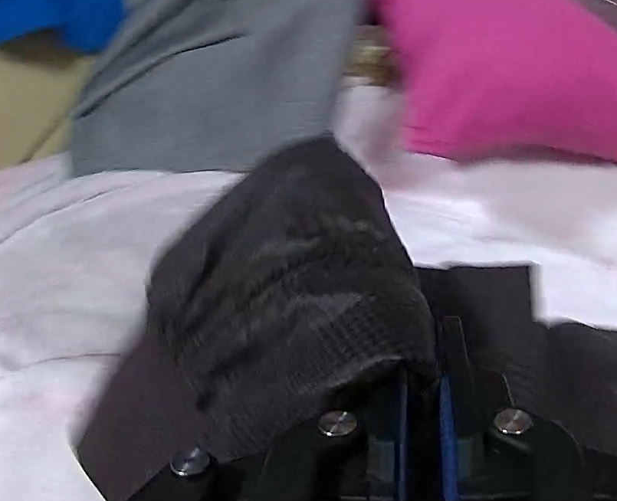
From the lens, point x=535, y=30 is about 35.2 centimeters away.
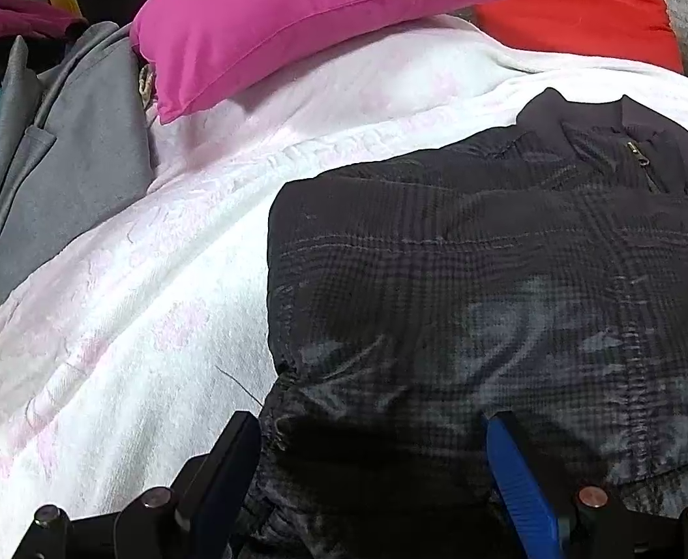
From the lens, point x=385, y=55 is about 40.4 centimeters away.
